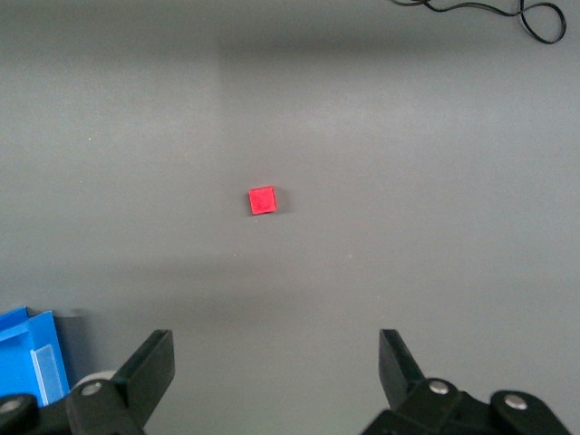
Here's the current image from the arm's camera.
Can I get the width of the red cube? Report lengths in centimeters.

3.9

What is the depth value of the red cube? Report lengths in centimeters.

56.3

